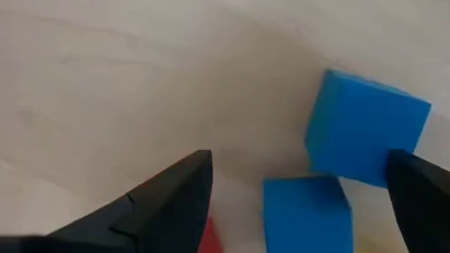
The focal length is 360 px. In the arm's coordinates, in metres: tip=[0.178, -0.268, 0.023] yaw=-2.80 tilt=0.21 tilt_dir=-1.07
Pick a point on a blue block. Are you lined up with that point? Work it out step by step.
Blue block: pixel (307, 216)
Where the gripper would land: (295, 138)
Error right in the image: about 0.003 m
Error up in the image: about -0.019 m
Image right, in the arm's axes = (cos(yaw), sin(yaw)) = (cos(-2.80), sin(-2.80)) = (-0.942, -0.335)
Image up, in the arm's axes = (-sin(yaw), cos(yaw)) = (0.335, -0.942)
Move = error right * image right + error up * image up = 0.003 * (-0.942, -0.335) + (-0.019) * (0.335, -0.942) = (-0.009, 0.017) m
New position = tip + move = (0.178, -0.268) + (-0.009, 0.017) = (0.169, -0.251) m
Distance to move = sqrt((-0.009)^2 + 0.017^2) = 0.019 m
Lined up (within 0.02 m)? 0.019 < 0.02, so yes
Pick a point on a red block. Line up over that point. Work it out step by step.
Red block: pixel (212, 250)
Where the gripper would land: (295, 138)
Error right in the image: about -0.032 m
Error up in the image: about -0.042 m
Image right, in the arm's axes = (cos(yaw), sin(yaw)) = (cos(-2.80), sin(-2.80)) = (-0.942, -0.335)
Image up, in the arm's axes = (-sin(yaw), cos(yaw)) = (0.335, -0.942)
Move = error right * image right + error up * image up = -0.032 * (-0.942, -0.335) + (-0.042) * (0.335, -0.942) = (0.016, 0.050) m
New position = tip + move = (0.178, -0.268) + (0.016, 0.050) = (0.194, -0.218) m
Distance to move = sqrt(0.016^2 + 0.050^2) = 0.052 m
Lined up before the move (within 0.02 m)? 0.052 >= 0.02, so no
